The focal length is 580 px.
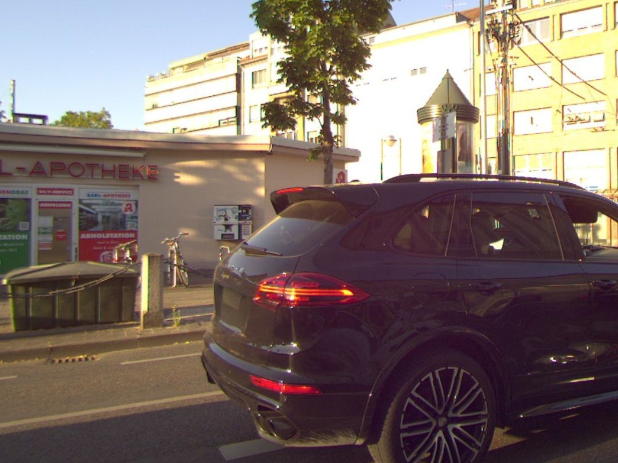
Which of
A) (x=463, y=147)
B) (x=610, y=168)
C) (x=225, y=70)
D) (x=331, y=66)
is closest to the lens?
(x=331, y=66)

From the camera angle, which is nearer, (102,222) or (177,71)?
(102,222)

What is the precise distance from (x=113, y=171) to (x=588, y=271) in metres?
16.7

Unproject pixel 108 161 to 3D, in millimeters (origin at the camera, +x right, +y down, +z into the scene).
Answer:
(-5703, -2011, 18320)

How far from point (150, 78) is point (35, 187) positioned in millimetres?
58417

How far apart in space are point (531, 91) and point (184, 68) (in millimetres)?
41780

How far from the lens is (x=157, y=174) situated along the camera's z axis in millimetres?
18670

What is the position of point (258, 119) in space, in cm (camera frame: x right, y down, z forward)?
(-86, -195, 1084)

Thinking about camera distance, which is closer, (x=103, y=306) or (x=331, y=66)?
(x=103, y=306)

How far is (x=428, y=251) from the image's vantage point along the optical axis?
3.18 metres

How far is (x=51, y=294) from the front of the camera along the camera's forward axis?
357 inches

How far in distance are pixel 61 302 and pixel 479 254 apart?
24.3 ft

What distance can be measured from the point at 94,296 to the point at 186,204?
31.9ft

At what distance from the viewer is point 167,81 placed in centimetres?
7049

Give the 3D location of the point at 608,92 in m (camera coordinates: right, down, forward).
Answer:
(19.88, -8.88, 35.68)

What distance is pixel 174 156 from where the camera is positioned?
61.5ft

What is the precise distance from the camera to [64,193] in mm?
18056

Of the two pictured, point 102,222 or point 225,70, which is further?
point 225,70

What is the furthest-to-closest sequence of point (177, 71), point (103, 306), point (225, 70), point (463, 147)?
point (177, 71) → point (225, 70) → point (463, 147) → point (103, 306)

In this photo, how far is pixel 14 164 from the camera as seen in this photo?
17.5 meters

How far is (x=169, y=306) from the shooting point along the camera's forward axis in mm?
10396

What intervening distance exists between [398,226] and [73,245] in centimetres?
1651

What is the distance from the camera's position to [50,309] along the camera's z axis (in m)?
9.16
